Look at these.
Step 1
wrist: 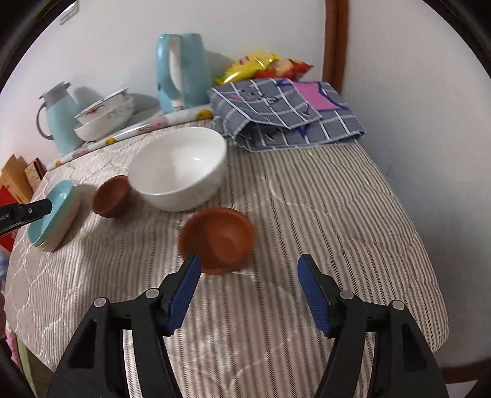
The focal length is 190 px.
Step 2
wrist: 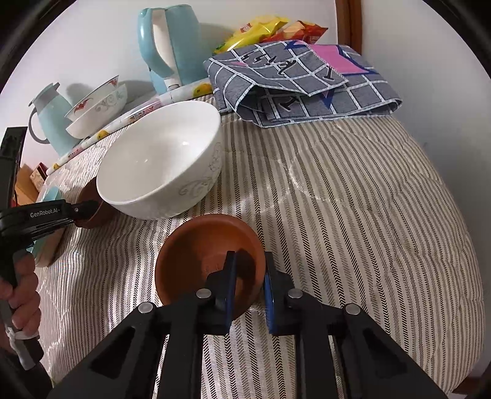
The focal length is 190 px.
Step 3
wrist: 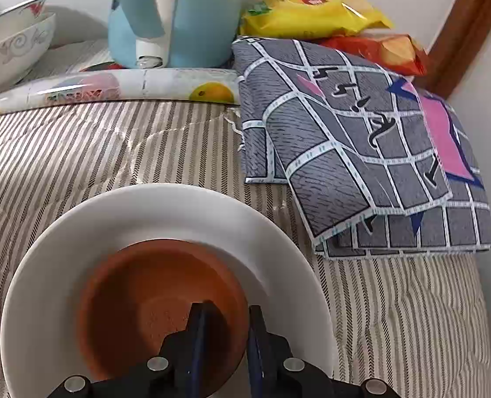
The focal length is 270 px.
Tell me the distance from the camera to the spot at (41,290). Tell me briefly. Maybe 7.5 centimeters.
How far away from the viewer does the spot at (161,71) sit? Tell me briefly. Approximately 21.2 centimeters.
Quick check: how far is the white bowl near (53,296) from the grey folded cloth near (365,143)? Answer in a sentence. It comes to 21.3 centimeters.
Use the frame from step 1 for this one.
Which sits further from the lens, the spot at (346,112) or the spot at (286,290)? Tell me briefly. Looks like the spot at (346,112).
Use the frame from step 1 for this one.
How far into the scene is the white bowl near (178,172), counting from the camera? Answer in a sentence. It's roughly 24.2 centimeters from the lens.
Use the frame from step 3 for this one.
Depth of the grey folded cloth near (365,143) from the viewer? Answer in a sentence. It's roughly 18.9 centimeters from the lens.
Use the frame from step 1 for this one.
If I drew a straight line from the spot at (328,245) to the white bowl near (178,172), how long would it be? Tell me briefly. roughly 21.0 centimeters
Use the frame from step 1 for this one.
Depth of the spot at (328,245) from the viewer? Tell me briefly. Estimated at 18.9 centimeters.
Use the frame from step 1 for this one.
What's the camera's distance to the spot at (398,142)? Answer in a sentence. That's 30.2 centimeters.
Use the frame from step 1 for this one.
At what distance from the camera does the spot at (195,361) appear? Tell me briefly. 12.2 centimeters.
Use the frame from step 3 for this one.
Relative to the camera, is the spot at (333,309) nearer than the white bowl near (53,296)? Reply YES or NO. NO.
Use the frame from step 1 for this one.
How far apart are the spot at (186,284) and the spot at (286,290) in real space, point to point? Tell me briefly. Somewhere around 10.9 centimeters.
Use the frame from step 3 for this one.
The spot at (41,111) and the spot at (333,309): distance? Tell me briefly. About 30.8 centimeters apart.
